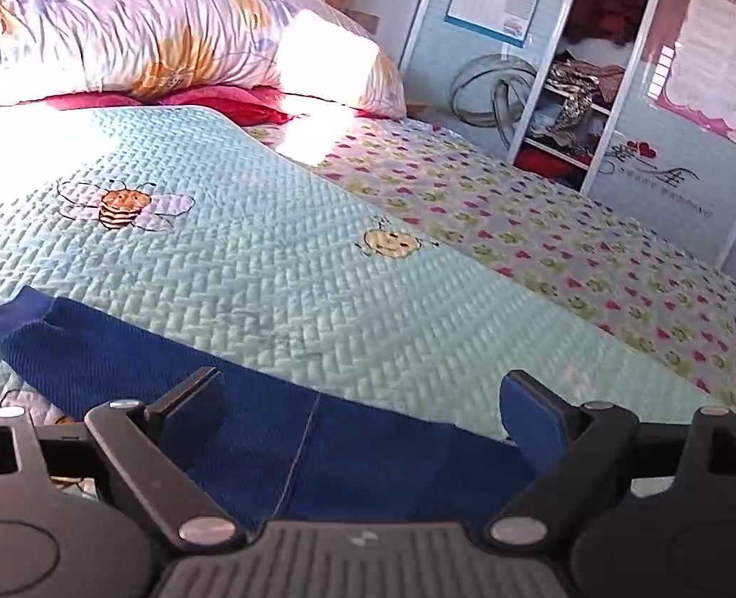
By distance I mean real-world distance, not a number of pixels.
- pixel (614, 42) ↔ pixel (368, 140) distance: 145 cm.
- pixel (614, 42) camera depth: 191 cm.
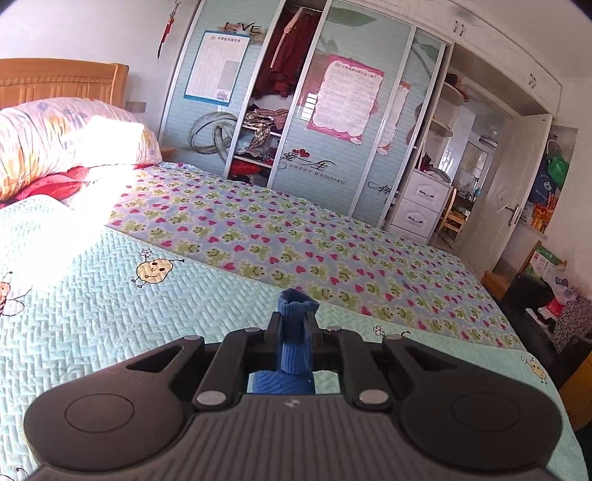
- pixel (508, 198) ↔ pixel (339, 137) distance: 168 cm.
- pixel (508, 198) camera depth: 190 cm.
